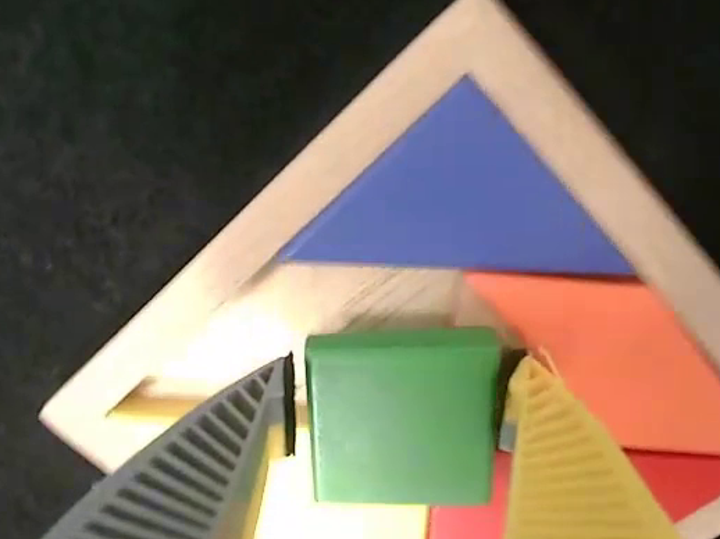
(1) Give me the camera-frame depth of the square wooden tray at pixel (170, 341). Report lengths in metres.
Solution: Somewhere near 0.127 m.
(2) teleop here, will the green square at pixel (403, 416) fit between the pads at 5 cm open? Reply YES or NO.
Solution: YES
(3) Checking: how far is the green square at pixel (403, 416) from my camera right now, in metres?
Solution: About 0.119 m.
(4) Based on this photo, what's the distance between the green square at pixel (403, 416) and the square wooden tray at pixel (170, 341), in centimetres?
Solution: I'd say 4.8 cm.
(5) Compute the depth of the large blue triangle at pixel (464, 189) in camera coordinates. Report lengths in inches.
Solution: Looks like 4.4 in.
